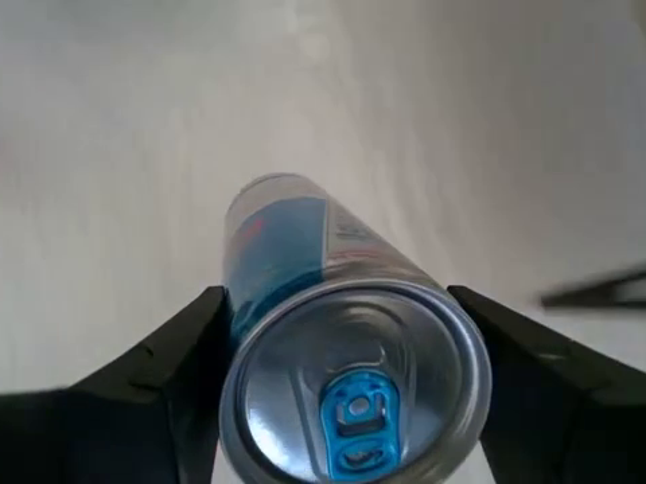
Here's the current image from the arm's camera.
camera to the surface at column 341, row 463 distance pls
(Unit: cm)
Around 7.7 cm
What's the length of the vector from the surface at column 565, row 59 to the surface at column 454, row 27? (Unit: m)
Around 0.085 m
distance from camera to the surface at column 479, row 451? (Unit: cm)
Around 28.6 cm
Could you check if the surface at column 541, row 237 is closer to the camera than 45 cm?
Yes
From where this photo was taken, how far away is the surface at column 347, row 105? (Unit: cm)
Around 31.4 cm
